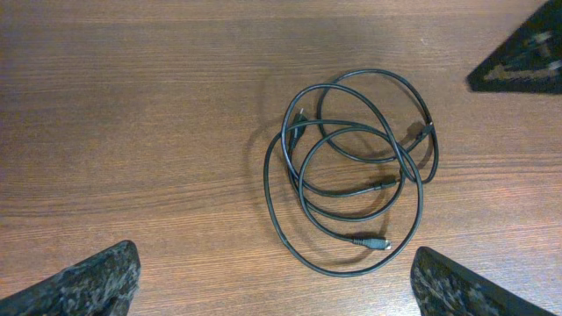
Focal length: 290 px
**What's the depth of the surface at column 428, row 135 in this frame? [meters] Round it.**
Its depth is about 0.40 meters.

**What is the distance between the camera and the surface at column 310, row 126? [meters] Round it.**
0.38 meters from the camera.

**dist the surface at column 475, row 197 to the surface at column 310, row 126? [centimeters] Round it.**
Best guess: 24 centimeters.

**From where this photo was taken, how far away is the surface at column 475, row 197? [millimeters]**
375 millimeters.

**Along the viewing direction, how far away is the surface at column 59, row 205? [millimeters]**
Somewhere near 328 millimeters.

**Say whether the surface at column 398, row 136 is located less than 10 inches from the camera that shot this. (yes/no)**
no

